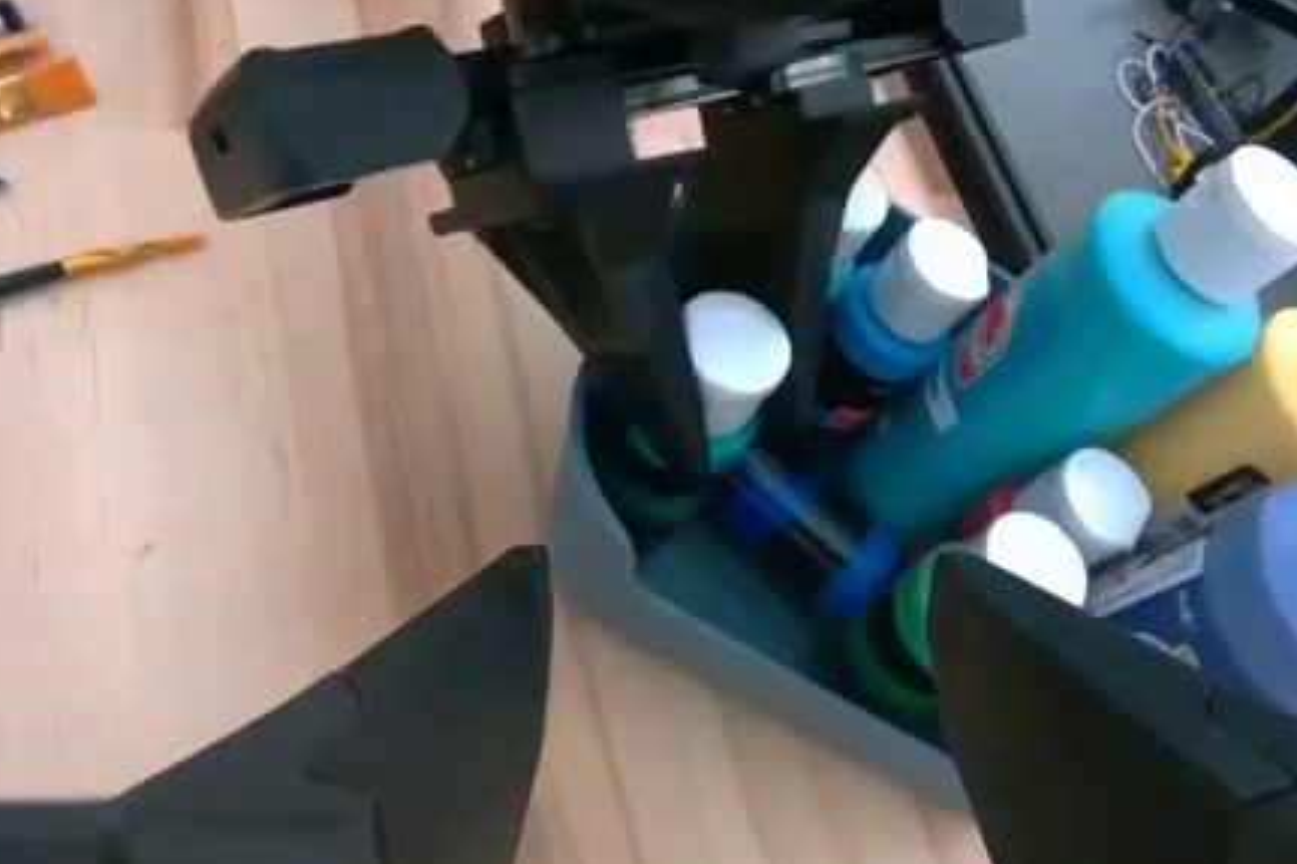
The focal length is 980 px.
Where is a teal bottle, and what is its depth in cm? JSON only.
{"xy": [1126, 320], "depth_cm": 21.8}
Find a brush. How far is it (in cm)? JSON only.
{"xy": [49, 91], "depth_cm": 29.4}
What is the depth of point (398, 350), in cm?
30.2
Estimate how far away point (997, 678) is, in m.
0.09
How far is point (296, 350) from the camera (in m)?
0.29
